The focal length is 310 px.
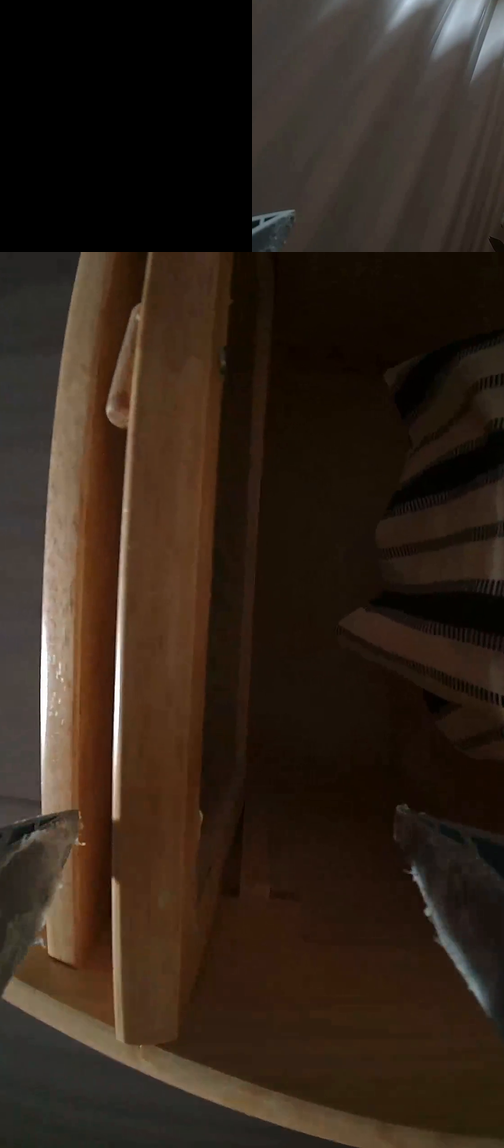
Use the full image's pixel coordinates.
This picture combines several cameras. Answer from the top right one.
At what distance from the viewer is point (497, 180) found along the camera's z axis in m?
1.14

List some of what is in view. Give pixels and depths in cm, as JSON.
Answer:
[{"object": "curtain", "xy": [350, 79], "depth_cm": 106.0}]

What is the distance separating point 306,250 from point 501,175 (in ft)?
2.53

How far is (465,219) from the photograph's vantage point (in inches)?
39.67

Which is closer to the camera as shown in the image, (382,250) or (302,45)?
(382,250)

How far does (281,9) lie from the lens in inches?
42.03

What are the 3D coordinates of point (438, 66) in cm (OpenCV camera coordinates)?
(24.8, -24.8, 126.4)

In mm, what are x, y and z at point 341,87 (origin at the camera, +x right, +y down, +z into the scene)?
(-124, -128, 1034)

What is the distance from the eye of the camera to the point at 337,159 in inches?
36.29

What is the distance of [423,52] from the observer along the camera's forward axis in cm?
124.1

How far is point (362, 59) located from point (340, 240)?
0.62m

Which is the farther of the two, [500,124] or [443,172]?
[500,124]

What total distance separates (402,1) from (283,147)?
0.85 metres

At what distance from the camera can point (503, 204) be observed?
43.89 inches

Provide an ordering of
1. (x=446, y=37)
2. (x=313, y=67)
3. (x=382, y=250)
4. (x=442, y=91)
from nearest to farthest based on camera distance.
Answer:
(x=382, y=250) → (x=313, y=67) → (x=442, y=91) → (x=446, y=37)

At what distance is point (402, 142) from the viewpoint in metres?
1.05

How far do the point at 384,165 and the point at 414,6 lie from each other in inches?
29.17

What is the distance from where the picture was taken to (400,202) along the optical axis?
949mm
